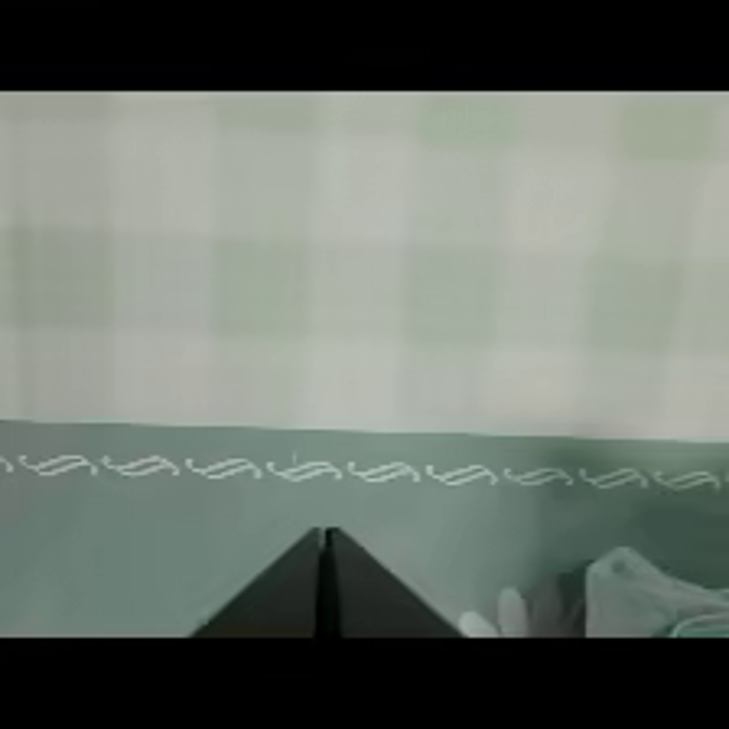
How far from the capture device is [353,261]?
31.1cm

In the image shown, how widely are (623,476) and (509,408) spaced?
0.066 meters

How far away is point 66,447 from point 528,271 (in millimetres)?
213

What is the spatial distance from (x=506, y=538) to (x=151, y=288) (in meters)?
0.199

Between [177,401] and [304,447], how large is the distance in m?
0.059

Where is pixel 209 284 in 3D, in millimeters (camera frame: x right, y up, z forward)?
(-44, 50, 309)

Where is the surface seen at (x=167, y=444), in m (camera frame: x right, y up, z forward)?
(-0.066, -0.017, 0.328)

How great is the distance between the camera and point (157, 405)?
323 mm

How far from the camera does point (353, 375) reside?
326mm

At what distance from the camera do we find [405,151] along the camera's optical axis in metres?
0.301

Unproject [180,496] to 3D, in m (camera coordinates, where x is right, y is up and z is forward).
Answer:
(-0.061, -0.041, 0.336)

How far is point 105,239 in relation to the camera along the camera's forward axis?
30.0 centimetres

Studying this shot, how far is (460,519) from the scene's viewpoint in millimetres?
350

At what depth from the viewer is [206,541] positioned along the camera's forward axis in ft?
1.129

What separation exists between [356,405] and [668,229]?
15.1cm

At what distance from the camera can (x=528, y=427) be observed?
1.110ft

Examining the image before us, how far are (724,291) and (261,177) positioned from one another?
0.204m

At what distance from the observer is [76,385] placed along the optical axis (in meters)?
0.317
